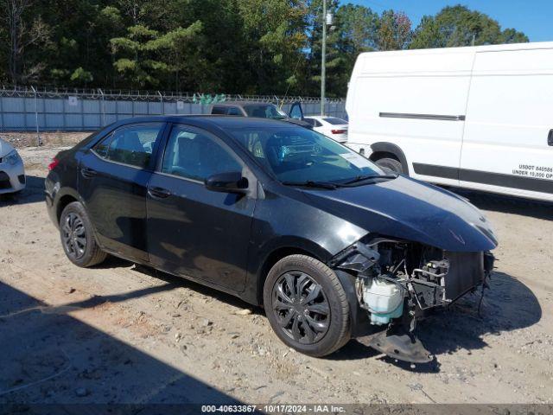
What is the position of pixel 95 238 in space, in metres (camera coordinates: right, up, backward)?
(-1.78, -0.30, -5.15)

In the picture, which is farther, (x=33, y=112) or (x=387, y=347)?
(x=33, y=112)

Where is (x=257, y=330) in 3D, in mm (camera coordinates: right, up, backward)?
(-151, -957, -4062)

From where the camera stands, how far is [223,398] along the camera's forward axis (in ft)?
10.4

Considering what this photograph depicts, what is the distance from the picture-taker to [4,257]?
5723mm

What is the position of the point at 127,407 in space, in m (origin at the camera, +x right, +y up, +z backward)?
(-0.87, -1.17, -3.05)

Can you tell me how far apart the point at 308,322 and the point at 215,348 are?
0.71 metres

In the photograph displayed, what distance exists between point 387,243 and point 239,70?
52193 millimetres

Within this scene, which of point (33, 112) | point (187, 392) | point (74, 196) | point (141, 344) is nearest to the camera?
point (187, 392)

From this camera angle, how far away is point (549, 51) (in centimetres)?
750

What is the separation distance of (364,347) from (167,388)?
1469 mm

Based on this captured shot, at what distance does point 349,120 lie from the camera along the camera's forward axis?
395 inches

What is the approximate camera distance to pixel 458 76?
8.45 meters

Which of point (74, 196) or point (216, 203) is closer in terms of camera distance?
point (216, 203)

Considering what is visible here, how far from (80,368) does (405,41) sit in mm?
81116

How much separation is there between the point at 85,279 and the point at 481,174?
6.19 meters

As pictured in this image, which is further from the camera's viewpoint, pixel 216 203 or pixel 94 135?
pixel 94 135

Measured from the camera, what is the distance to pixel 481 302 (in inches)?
182

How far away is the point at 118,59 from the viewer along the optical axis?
141ft

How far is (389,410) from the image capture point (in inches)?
122

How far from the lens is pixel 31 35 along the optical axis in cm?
3597

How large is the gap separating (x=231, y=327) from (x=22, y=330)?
1.57 m

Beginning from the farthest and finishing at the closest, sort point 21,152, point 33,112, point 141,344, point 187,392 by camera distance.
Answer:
point 33,112 > point 21,152 > point 141,344 > point 187,392
